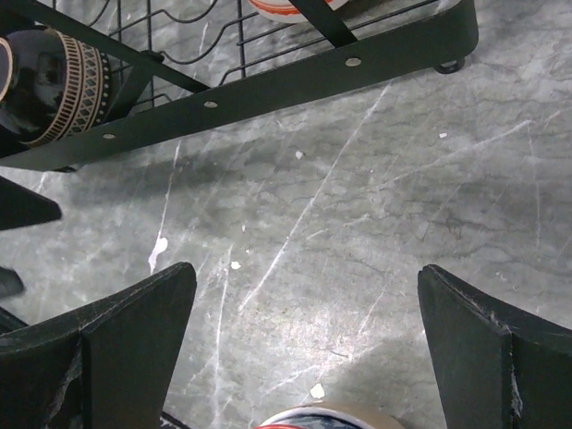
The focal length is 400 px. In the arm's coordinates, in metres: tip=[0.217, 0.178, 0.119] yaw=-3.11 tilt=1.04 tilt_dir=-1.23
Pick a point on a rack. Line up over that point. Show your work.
Rack: at (168, 105)
Where the gripper would land: (396, 265)
Offset right in the picture ≈ -0.120 m
Offset up in the picture ≈ 0.098 m
Picture right, in the arm's axes = (cos(yaw), sin(yaw)) = (cos(-3.11), sin(-3.11)) = (-1.000, -0.032)
Picture up, in the arm's axes = (-sin(yaw), cos(yaw)) = (0.032, -1.000)
Move = offset right × picture right + offset up × picture up = -0.120 × (-1.000, -0.032) + 0.098 × (0.032, -1.000) = (0.123, -0.094) m
Target = tip + move = (0.217, 0.178) + (0.123, -0.094) = (0.340, 0.084) m
Distance to move = √(0.123² + (-0.094)²) = 0.155 m
Lined up to begin with (within 0.02 m)? 0.155 ≥ 0.02, so no
